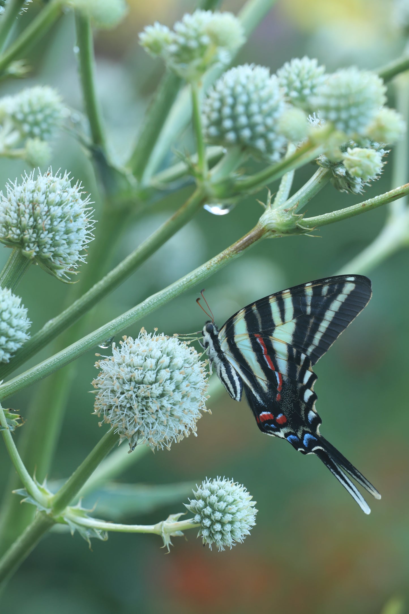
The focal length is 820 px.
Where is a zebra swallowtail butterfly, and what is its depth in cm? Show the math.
Pixel: (289, 362)
Edges: (280, 293), (365, 513)
Apparent span = sqrt((365 - 280)^2 + (513 - 293)^2) = 236 px
Physical span: about 5.3 cm
Depth = focal length * physical span / apparent span = 820 * 5.3 / 236 = 18.4 cm
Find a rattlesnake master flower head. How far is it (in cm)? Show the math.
Pixel: (151, 390)
Edges: (143, 328), (156, 447)
Apparent span = sqrt((156 - 143)^2 + (447 - 328)^2) = 120 px
Physical span: about 2.1 cm
Depth = focal length * physical span / apparent span = 820 * 2.1 / 120 = 14.3 cm
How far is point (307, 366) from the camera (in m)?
0.181
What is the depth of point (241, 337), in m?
0.189
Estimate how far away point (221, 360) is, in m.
0.189
